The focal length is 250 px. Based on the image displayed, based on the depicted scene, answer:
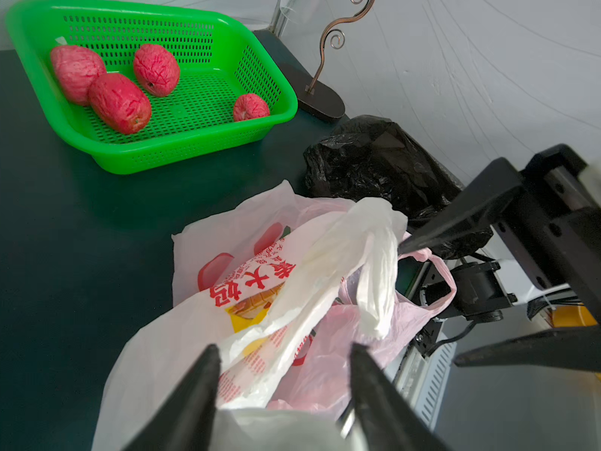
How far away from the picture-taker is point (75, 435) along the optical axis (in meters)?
0.24

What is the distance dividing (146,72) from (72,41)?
10.3 centimetres

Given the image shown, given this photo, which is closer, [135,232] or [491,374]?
[135,232]

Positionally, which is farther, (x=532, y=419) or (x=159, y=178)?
(x=532, y=419)

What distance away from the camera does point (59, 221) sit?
301 mm

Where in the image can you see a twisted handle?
[378,273]

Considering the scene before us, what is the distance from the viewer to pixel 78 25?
34.3 centimetres

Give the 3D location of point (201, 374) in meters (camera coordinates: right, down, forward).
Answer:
(-0.031, 0.043, 0.078)

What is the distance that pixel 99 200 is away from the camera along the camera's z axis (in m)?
0.33

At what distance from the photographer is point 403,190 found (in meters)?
0.51

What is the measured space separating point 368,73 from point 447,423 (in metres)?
0.73

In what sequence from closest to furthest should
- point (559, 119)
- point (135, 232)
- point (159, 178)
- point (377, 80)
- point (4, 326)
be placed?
point (4, 326)
point (135, 232)
point (159, 178)
point (559, 119)
point (377, 80)

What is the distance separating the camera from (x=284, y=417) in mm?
93

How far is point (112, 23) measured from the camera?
36.8cm

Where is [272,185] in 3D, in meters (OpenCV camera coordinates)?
(-0.055, -0.072, 0.481)

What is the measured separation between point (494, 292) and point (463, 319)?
18.7 cm

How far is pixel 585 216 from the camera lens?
13.7cm

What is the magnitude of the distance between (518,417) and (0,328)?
0.80 m
